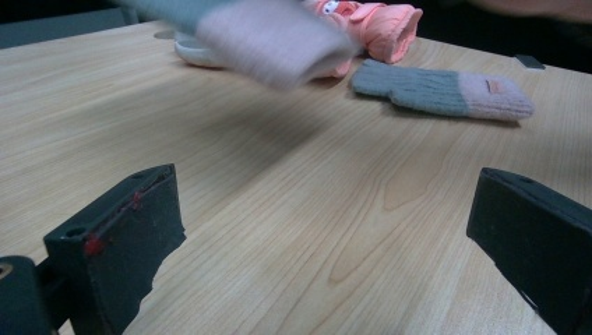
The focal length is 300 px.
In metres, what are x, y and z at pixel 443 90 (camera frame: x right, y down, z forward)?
(0.136, -0.072, 0.278)

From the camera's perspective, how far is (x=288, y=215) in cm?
17.1

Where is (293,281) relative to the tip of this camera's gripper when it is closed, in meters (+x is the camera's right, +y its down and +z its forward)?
(-0.011, 0.045, 0.026)

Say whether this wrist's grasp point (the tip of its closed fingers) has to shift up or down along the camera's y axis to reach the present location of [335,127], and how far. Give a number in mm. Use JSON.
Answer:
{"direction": "up", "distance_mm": 40}

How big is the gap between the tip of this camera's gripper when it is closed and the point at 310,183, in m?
0.079

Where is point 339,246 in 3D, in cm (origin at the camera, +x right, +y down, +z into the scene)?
(2.2, 4.0, 15.5)

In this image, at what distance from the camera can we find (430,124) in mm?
255

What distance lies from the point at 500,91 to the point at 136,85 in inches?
13.59

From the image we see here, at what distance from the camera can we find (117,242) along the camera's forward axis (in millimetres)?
64

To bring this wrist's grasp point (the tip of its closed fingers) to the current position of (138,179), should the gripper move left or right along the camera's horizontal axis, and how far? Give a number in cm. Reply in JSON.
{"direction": "left", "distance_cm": 4.9}

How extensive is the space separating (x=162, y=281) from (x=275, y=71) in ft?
0.369

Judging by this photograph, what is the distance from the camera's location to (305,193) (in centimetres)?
18.5

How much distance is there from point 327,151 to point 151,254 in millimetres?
160

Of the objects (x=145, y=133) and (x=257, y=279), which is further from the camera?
(x=145, y=133)

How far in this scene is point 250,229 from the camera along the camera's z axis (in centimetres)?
16.1

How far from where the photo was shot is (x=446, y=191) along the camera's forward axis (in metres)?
0.191

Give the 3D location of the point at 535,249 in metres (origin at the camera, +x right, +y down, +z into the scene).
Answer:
(0.055, 0.019, 0.069)

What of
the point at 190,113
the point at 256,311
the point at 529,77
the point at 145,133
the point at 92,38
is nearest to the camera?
the point at 256,311

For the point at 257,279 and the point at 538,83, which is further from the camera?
the point at 538,83

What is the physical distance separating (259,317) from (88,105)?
244 mm

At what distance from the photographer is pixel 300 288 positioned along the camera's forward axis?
136 mm

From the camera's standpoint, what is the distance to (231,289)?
0.135 m

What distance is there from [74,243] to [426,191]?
182mm

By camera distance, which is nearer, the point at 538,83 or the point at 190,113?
the point at 190,113

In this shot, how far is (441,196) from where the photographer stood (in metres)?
0.188

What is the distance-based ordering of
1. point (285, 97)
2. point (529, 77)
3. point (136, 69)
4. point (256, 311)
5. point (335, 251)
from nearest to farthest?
point (256, 311) → point (335, 251) → point (285, 97) → point (136, 69) → point (529, 77)

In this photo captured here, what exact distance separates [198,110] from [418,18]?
0.283 meters
